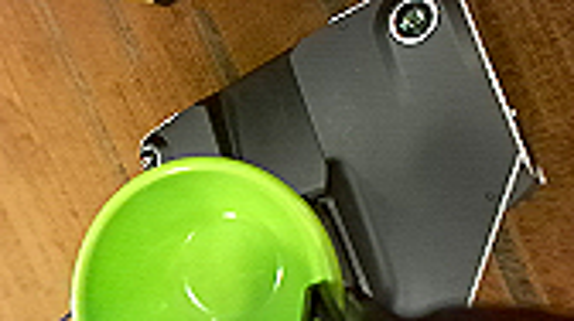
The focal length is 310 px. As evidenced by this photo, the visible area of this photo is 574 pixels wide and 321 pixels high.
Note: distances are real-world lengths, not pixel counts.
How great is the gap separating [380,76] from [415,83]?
4.4 centimetres

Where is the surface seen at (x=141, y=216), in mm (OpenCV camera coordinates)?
(-71, 28, 151)

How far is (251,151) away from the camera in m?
0.566

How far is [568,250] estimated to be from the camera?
58.4 cm

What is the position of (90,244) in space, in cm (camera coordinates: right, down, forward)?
(-9.1, 3.9, 14.3)

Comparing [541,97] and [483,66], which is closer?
[483,66]

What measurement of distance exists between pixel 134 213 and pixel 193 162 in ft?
0.129

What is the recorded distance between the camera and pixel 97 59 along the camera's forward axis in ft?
3.503

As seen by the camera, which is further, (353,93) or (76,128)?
(76,128)

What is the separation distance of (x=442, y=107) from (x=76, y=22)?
1.223 m

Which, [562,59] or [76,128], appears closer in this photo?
[562,59]

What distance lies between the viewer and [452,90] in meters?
0.371

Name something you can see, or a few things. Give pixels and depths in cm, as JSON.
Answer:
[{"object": "smooth bright-green plastic bowl", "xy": [199, 244], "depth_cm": 16.5}, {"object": "brown wooden floor", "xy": [76, 93], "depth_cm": 116.1}]

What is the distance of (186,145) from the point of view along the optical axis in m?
0.604

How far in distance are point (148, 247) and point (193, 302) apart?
0.119 ft

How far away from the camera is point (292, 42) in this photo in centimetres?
73.5

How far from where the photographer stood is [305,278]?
0.143m

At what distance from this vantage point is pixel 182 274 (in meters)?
0.161
